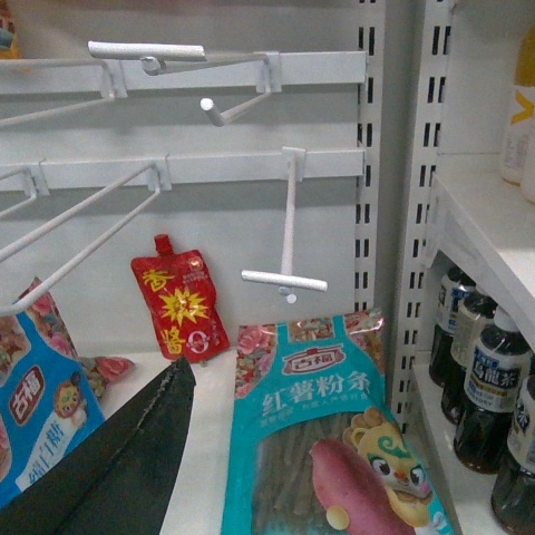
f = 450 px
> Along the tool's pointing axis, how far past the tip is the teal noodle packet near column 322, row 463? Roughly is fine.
About 20 cm along the axis.
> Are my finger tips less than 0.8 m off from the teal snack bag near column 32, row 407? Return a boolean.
true
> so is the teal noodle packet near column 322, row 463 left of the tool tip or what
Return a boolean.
true
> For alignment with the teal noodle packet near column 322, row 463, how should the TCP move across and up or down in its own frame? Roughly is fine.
You'd move 2 cm to the left and 29 cm down.
